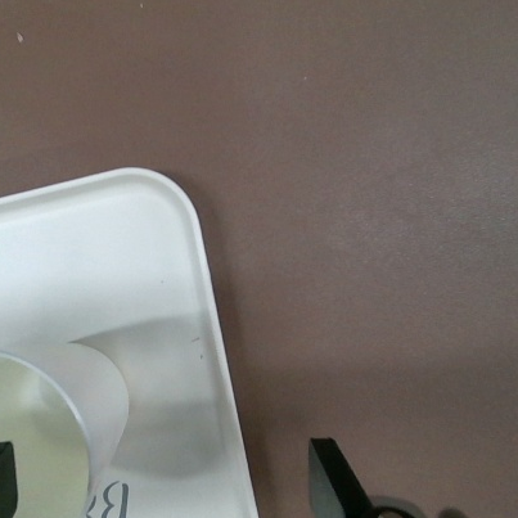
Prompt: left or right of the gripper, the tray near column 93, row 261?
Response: I'm going with left.

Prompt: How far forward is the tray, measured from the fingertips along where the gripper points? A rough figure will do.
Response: Around 3 inches to go.

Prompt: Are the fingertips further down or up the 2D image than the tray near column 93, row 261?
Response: The fingertips are further down in the 2D image.

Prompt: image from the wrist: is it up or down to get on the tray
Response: It has to go up to point at the tray.

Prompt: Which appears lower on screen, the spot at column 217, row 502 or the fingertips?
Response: The spot at column 217, row 502 is lower in the photo.

